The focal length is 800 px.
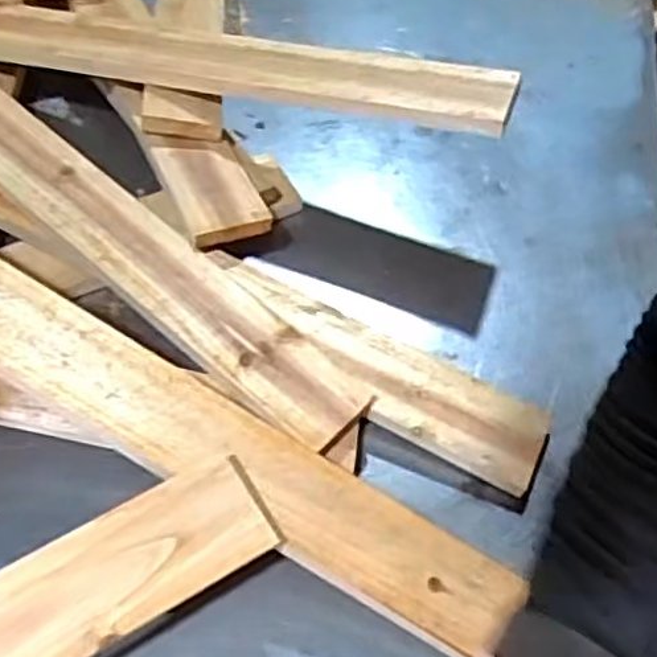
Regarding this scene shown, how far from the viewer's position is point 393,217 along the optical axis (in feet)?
2.14

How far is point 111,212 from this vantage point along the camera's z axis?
0.56m

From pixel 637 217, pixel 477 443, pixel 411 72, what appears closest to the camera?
pixel 477 443

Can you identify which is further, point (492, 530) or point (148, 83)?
point (148, 83)

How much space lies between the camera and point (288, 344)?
0.53 m

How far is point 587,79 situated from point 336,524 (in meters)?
0.52

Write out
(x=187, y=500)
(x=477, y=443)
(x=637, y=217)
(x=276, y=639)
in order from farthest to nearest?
1. (x=637, y=217)
2. (x=477, y=443)
3. (x=276, y=639)
4. (x=187, y=500)

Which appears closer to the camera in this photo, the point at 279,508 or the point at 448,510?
the point at 279,508

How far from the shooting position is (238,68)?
0.59 metres

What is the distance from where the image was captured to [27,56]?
640mm

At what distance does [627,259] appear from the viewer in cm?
63.6

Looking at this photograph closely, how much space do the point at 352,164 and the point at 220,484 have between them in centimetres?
34.5

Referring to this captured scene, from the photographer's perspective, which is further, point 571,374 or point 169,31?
point 169,31

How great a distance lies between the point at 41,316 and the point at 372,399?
212mm

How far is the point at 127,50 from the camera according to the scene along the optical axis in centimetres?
61.9

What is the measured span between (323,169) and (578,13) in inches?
13.65

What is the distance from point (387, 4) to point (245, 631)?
2.022ft

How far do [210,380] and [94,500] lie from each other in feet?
0.34

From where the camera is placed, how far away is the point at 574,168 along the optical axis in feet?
2.30

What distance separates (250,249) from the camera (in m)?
0.63

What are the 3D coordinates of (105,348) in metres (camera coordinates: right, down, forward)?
(-0.133, 0.012, 0.476)

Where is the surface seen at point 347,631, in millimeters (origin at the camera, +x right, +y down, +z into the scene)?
(11, 183, 485)

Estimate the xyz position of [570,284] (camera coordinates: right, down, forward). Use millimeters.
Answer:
(188, -34, 625)
